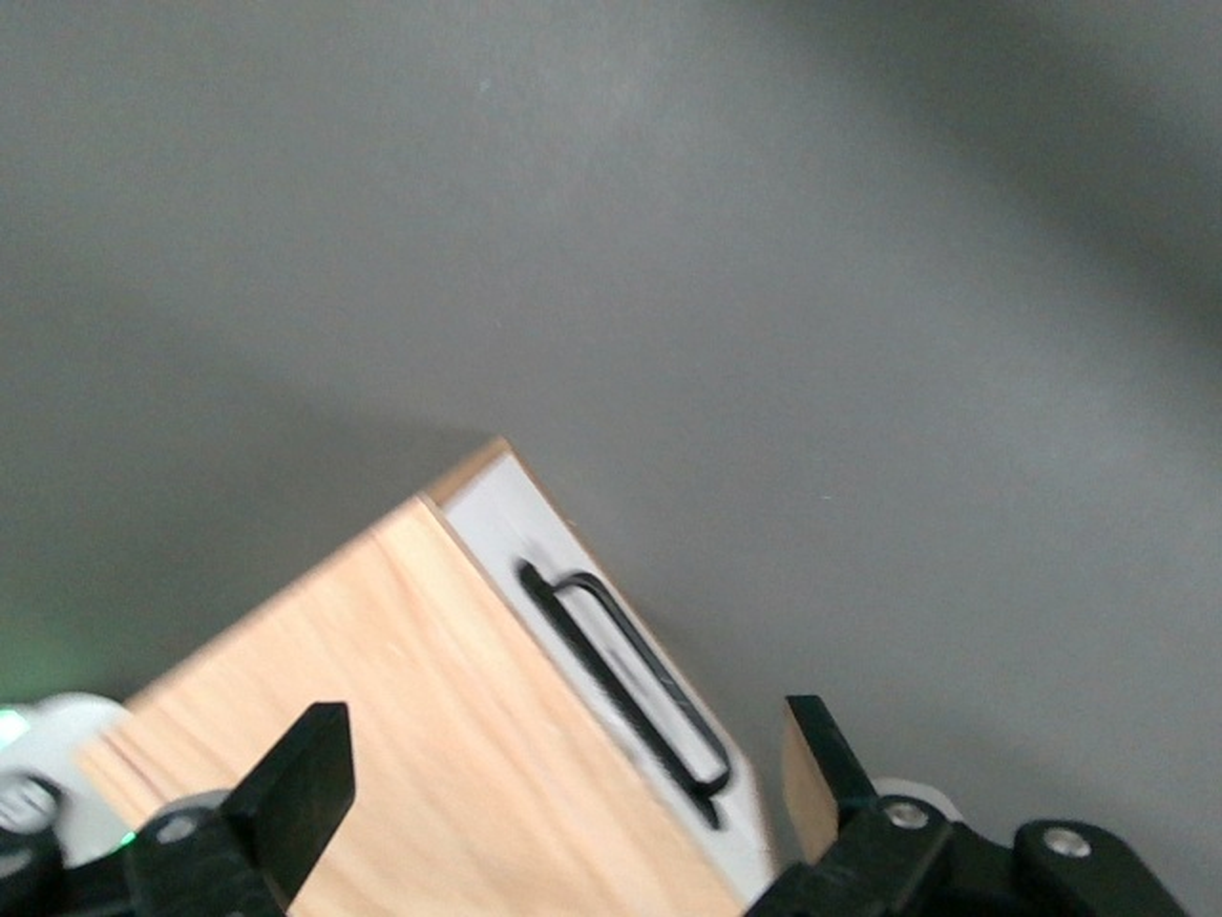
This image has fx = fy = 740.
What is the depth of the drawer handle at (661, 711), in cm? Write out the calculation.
Real size ≈ 16.6 cm
Edge pixels: (558, 578), (721, 788)
Apparent size = √((721 - 558)² + (788 - 578)²) = 266 px
Distance = focal length · real size / apparent size = 740 · 16.6 / 266 = 46.2 cm
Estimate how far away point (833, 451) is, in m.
0.567
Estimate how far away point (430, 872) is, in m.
0.411
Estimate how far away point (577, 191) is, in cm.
54.1
